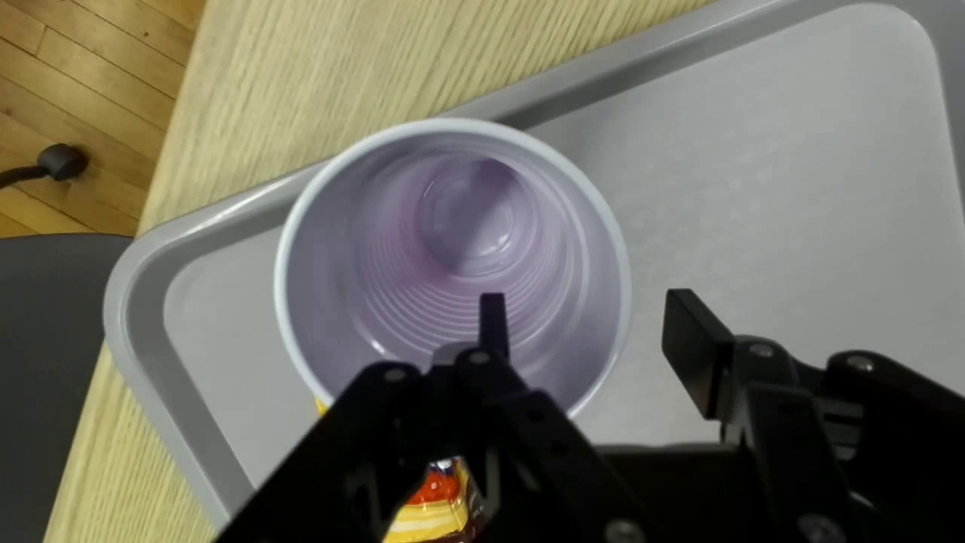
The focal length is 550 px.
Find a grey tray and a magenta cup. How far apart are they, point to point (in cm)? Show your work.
Grey tray: at (758, 125), depth ≈ 24.3 cm
Magenta cup: at (450, 213), depth ≈ 25.5 cm
Gap in the image plane ≈ 14.2 cm
Depth gap = 25.5 - 24.3 = 1.2 cm
Distance = √(gap in the image plane² + depth gap²) = √(14.2² + 1.2²) = 14.3 cm
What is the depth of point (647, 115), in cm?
24.3
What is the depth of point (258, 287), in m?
0.269
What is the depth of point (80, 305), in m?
0.581
